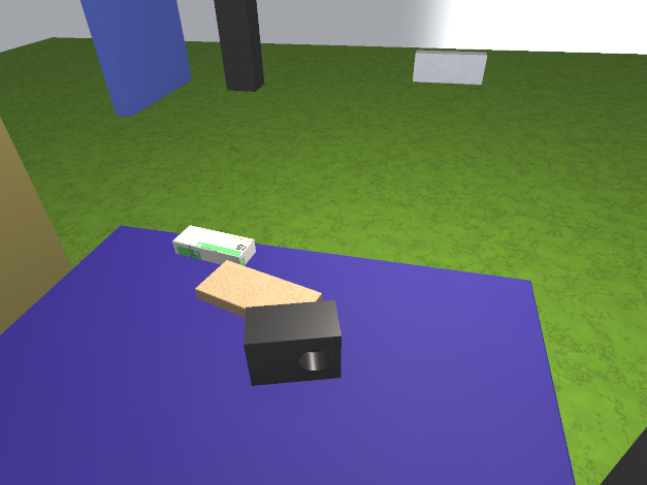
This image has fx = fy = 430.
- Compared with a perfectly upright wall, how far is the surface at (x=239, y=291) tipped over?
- 90 degrees
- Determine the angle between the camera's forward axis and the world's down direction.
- 54 degrees
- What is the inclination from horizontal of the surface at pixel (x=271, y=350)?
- 90 degrees
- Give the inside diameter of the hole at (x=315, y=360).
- 3 cm
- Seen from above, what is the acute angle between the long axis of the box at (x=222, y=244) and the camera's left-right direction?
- 21 degrees
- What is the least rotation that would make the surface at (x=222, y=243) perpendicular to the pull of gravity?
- 0 degrees
